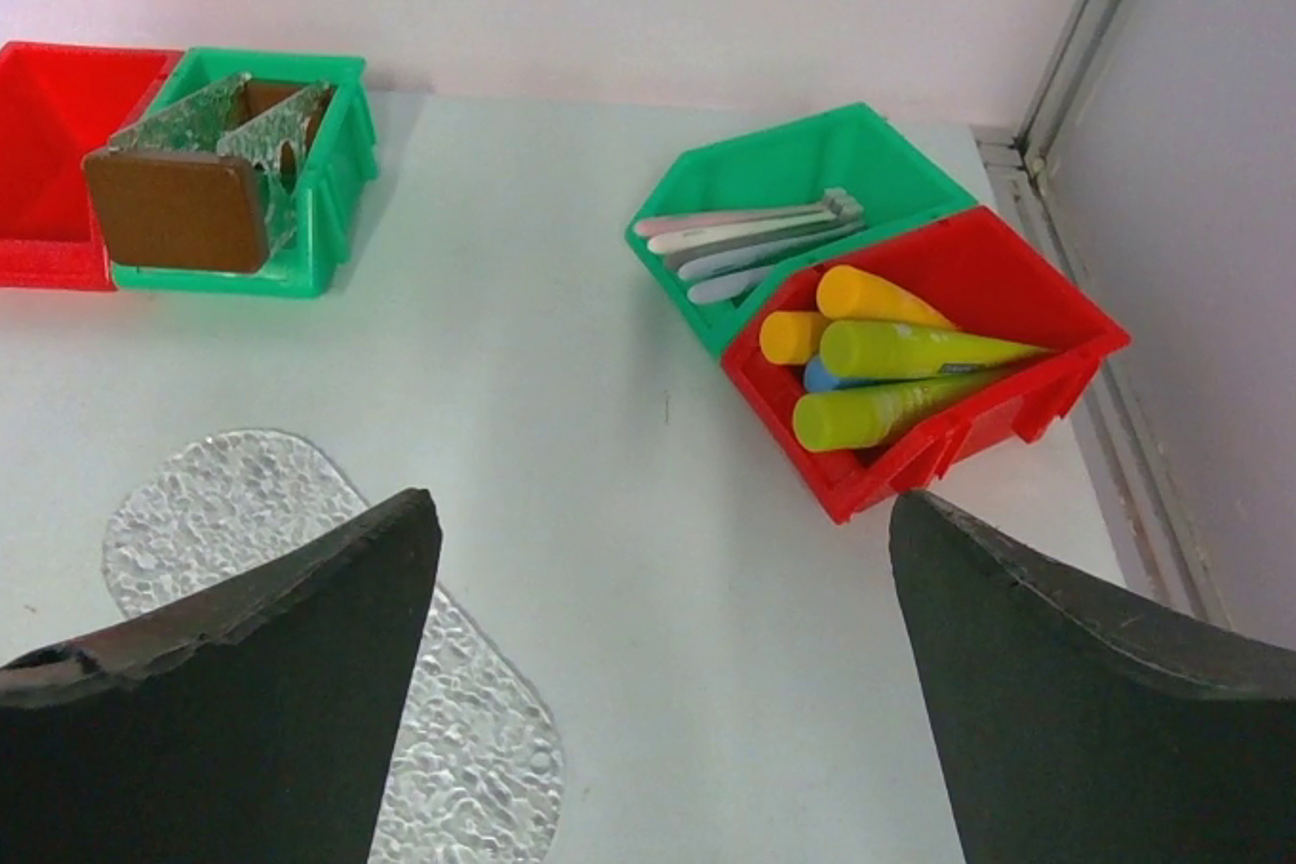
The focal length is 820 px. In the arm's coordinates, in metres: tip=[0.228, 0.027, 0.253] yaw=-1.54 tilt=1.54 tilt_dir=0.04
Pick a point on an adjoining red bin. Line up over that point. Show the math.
Adjoining red bin: pixel (962, 263)
Going straight down, the gripper lands at: (656, 811)
Error right in the picture ≈ 0.178 m
Error up in the picture ≈ 0.289 m
Picture right, in the arm's axes = (cos(yaw), sin(yaw)) = (cos(-1.54), sin(-1.54)) = (0.031, -1.000)
Picture up, in the arm's axes = (-sin(yaw), cos(yaw)) = (1.000, 0.031)
Move = error right * picture right + error up * picture up = 0.178 * (0.031, -1.000) + 0.289 * (1.000, 0.031) = (0.295, -0.169) m
Target = tip + move = (0.228, 0.027) + (0.295, -0.169) = (0.523, -0.142) m
Distance to move = sqrt(0.295^2 + (-0.169)^2) = 0.340 m
Lined up already (within 0.02 m)? 0.340 >= 0.02, so no
